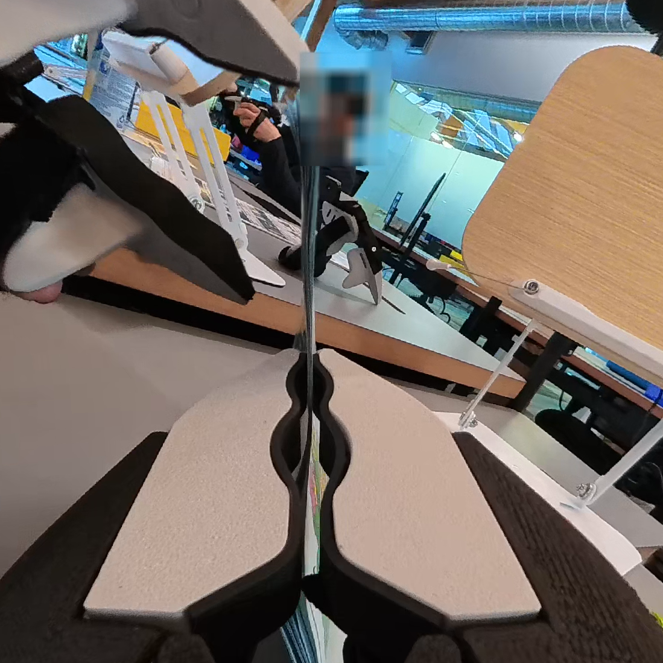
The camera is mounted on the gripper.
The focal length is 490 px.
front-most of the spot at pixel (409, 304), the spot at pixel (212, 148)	The spot at pixel (212, 148)
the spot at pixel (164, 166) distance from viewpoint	0.721 meters
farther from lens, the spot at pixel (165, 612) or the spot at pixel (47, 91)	The spot at pixel (47, 91)
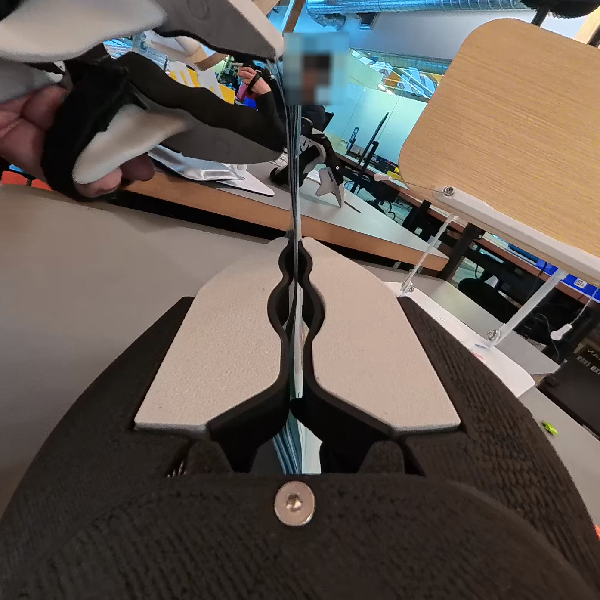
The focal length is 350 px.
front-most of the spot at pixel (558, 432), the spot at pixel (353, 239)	The spot at pixel (558, 432)
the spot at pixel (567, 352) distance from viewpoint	1.458 meters
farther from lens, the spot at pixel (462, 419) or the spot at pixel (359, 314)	The spot at pixel (359, 314)
